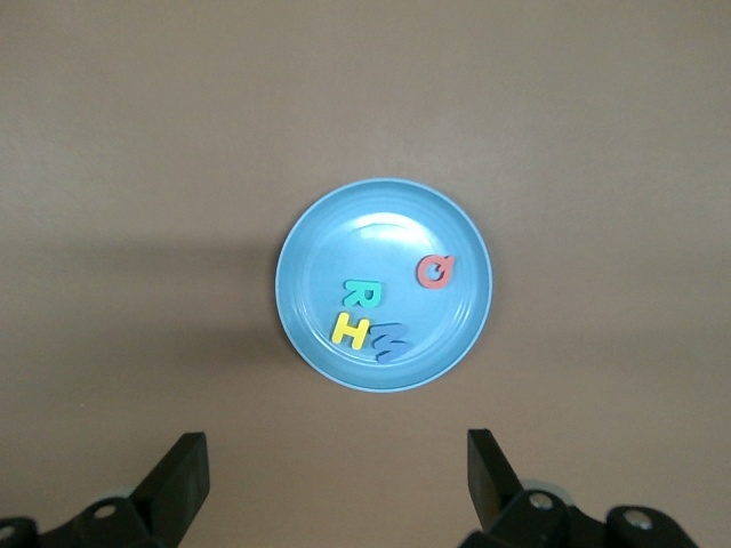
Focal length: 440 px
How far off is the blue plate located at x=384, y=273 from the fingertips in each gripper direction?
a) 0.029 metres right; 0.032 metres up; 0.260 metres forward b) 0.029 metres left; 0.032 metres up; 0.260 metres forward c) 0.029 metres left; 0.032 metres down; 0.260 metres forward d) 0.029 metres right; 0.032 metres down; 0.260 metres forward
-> a
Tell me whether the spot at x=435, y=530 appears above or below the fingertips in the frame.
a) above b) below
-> b
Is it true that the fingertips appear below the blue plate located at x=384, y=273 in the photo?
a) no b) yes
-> b
